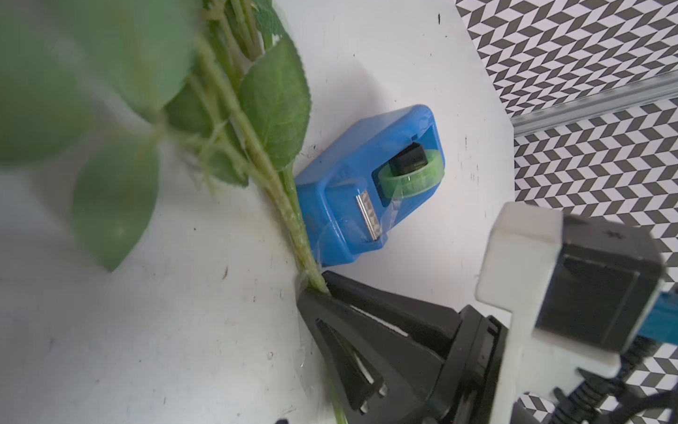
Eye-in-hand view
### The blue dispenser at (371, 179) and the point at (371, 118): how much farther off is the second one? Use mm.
48mm

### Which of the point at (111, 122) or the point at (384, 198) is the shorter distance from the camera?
The point at (111, 122)

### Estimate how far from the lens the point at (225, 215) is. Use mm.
151mm

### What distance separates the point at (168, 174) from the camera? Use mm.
130mm

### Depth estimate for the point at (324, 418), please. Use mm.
193mm

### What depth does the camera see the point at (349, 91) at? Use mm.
252mm

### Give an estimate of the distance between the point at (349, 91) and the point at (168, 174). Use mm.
162mm

